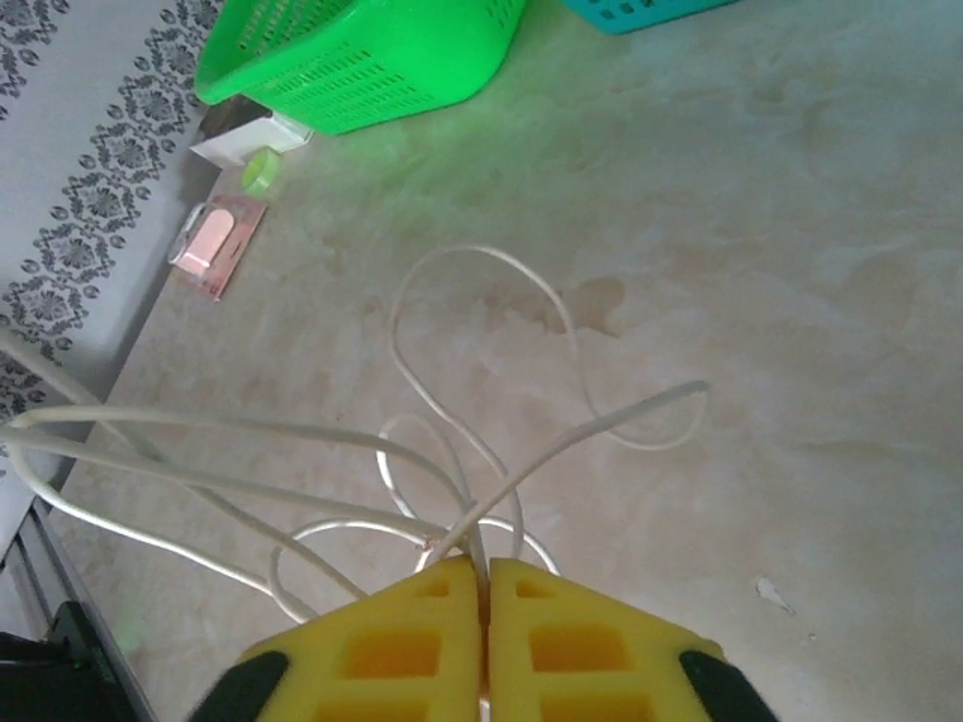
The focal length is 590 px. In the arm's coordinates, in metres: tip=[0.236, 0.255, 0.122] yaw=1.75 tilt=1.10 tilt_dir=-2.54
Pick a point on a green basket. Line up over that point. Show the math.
Green basket: at (342, 66)
Spot straight below the gripper: (728, 634)
Gap right in the image ≈ -0.133 m
Gap up in the image ≈ 0.300 m
Image right, in the arm's axes = (cos(yaw), sin(yaw)) = (cos(1.75), sin(1.75)) = (-0.178, 0.984)
Image up, in the arm's axes = (-sin(yaw), cos(yaw)) = (-0.984, -0.178)
Move = gap right · image right + gap up · image up = -0.133 · (-0.178, 0.984) + 0.300 · (-0.984, -0.178) = (-0.272, -0.184) m
Target = tip + move = (0.236, 0.255) + (-0.272, -0.184) = (-0.036, 0.071) m
Length of the move = √((-0.272)² + (-0.184)²) = 0.328 m
Lined up before moving (within 0.02 m)? 0.328 ≥ 0.02, so no
